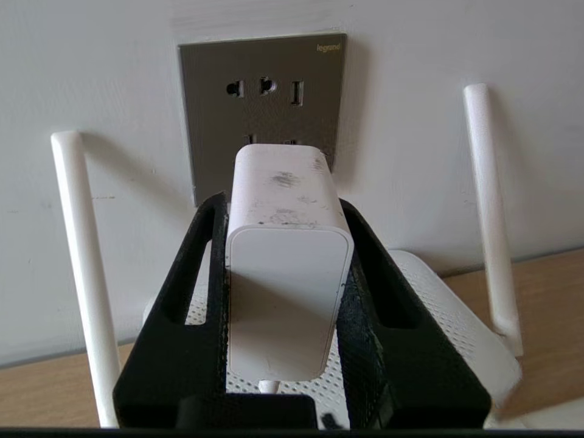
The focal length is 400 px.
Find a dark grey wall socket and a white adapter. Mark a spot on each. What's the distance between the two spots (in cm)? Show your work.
Dark grey wall socket: pixel (260, 85), depth ≈ 20.4 cm
White adapter: pixel (288, 255), depth ≈ 9.4 cm
Difference across the image ≈ 8.0 cm
Depth difference = 20.4 − 9.4 = 11.0 cm
Straight-line distance = √(difference across the image² + depth difference²) = √(8.0² + 11.0²) = 13.6 cm
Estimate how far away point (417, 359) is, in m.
0.071
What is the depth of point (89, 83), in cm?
19.3
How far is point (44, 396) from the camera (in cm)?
24.8
